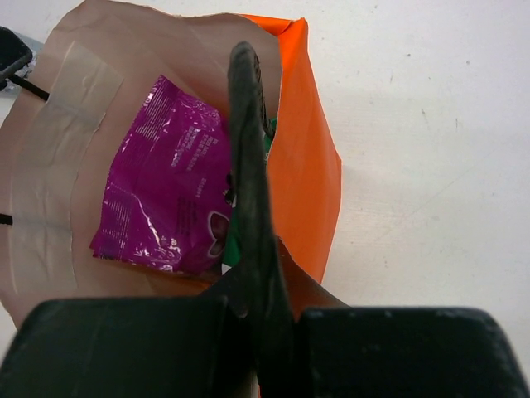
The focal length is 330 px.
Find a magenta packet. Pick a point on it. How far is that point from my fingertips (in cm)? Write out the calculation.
Where the fingertips would meet: at (268, 243), depth ≈ 14.9 cm
Magenta packet: at (166, 211), depth ≈ 22.2 cm
Forward = object depth - fingertip depth = 22.2 - 14.9 = 7.3 cm
Right of the fingertips ≈ -7.0 cm
Down from the fingertips ≈ -1.3 cm
Distance = √(forward² + right² + down²) = √(7.3² + (-7.0)² + (-1.3)²) = 10.2 cm
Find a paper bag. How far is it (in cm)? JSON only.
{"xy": [102, 60], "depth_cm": 19.8}
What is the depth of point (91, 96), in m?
0.212
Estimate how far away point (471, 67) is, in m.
0.417
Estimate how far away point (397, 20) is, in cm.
43.3
